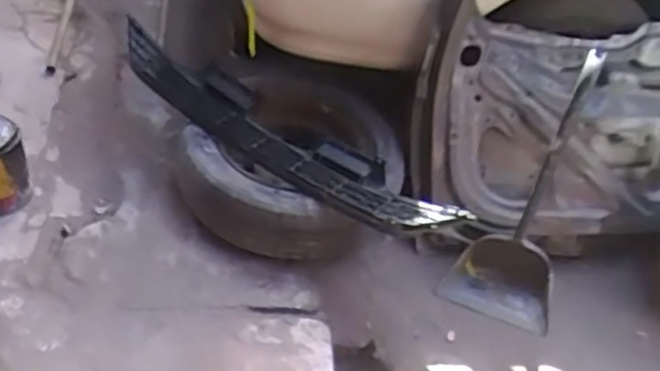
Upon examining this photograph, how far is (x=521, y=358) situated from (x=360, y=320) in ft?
1.227

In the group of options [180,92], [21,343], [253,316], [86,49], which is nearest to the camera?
[21,343]

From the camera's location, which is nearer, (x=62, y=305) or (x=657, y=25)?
(x=62, y=305)

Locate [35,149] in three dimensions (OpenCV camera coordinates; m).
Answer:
(-0.821, -0.103, 1.854)

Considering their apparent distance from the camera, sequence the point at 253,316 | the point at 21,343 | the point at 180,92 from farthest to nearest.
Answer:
the point at 180,92 → the point at 253,316 → the point at 21,343

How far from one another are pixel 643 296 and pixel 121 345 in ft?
4.167

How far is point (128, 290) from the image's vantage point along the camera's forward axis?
5.115 ft

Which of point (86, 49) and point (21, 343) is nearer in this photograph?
point (21, 343)

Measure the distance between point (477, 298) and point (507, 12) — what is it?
0.701m

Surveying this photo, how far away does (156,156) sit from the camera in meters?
1.917

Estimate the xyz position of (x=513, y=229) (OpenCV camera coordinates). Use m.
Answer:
(0.444, 0.109, 1.756)

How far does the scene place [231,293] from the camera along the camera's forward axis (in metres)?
1.601

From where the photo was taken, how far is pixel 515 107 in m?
1.724

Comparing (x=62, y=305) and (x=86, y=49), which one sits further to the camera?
(x=86, y=49)

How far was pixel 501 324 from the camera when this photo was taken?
5.568 ft

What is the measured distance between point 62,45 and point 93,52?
122 millimetres

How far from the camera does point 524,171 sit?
178.9cm

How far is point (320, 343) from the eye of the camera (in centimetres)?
152.9

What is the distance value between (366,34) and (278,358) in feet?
2.744

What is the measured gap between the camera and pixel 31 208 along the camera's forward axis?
1.693 m

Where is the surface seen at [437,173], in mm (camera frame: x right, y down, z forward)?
(283, -30, 1899)

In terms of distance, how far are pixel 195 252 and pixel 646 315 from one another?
1108mm

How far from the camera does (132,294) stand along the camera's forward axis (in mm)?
1555
